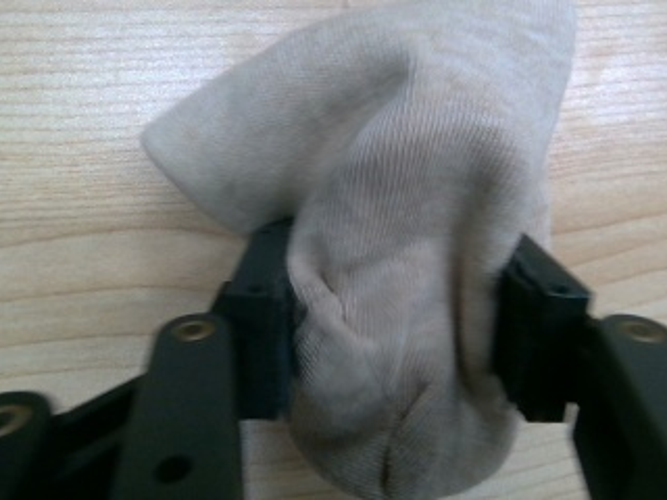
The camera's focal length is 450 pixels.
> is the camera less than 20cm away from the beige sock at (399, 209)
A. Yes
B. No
A
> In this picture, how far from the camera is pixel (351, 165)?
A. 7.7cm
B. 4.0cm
A
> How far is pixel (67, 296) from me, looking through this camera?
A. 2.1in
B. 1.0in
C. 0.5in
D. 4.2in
D
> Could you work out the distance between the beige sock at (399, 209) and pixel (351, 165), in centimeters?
1.1cm
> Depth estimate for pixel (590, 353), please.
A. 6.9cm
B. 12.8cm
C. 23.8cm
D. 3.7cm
A
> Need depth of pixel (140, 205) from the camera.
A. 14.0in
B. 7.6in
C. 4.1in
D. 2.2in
C
